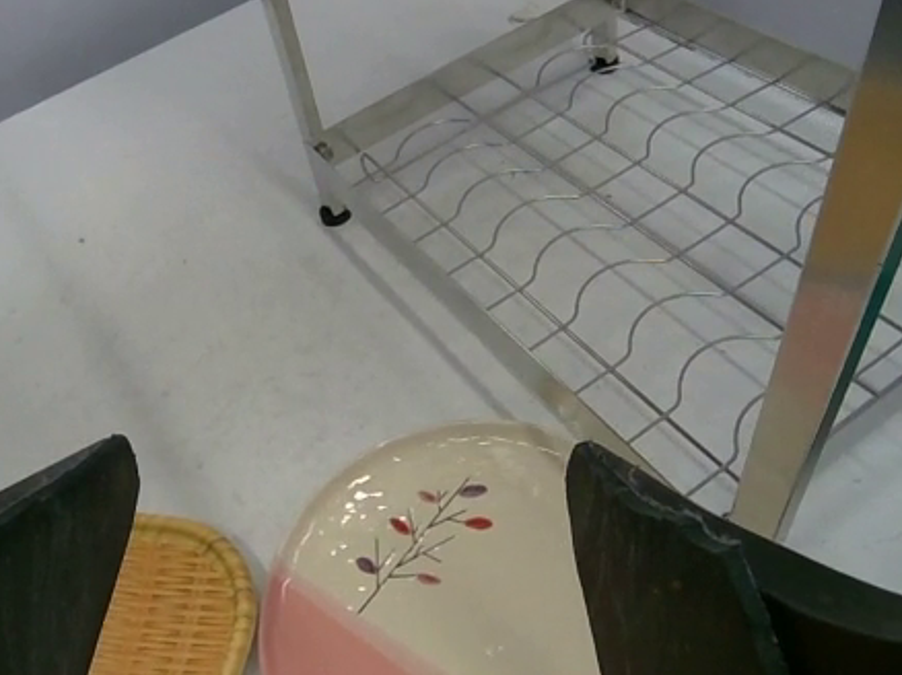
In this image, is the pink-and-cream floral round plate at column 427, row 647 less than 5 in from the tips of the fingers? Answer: No
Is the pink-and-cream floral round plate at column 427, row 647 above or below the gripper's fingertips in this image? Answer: The pink-and-cream floral round plate at column 427, row 647 appears below the gripper's fingertips in the image.
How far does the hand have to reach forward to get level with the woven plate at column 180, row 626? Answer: Still 7.4 cm.
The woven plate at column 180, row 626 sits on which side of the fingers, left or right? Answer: From what I can see, left.
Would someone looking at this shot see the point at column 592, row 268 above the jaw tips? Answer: Yes.
